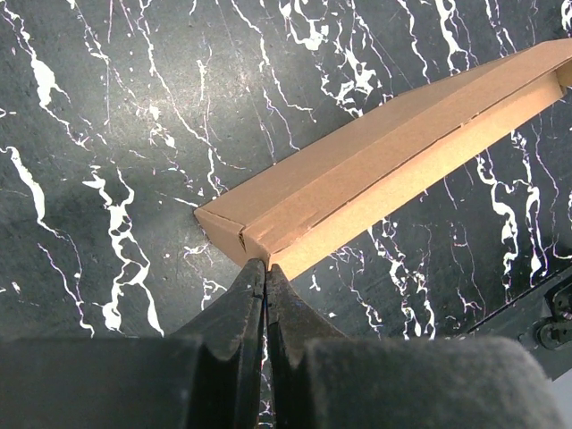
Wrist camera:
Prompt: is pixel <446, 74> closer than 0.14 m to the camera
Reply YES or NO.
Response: NO

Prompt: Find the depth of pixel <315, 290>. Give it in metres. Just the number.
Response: 0.330

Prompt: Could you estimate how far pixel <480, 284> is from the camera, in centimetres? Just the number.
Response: 40.3

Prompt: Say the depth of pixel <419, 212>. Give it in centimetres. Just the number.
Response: 36.1

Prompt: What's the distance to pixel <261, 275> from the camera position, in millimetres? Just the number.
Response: 120

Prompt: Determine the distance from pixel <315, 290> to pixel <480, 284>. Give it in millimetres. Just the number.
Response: 190

